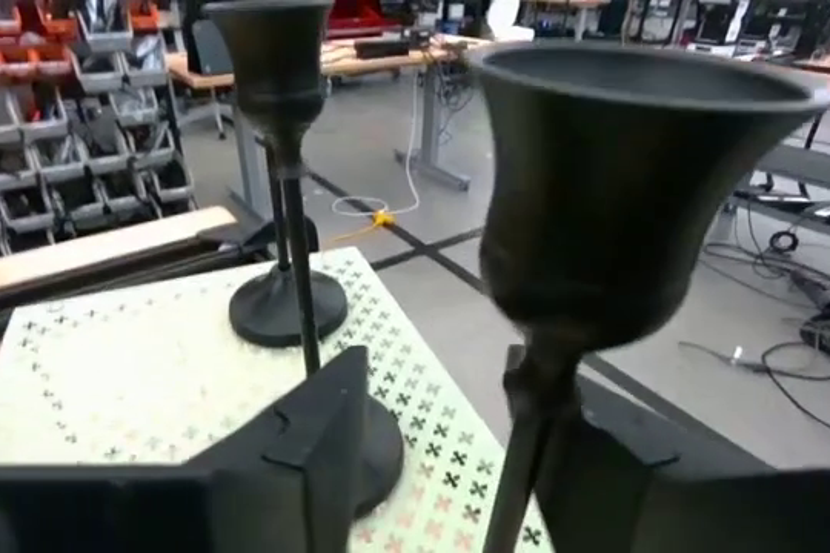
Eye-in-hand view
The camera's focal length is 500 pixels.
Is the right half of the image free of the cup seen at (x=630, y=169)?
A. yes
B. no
B.

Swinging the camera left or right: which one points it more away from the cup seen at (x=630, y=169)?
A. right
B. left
B.

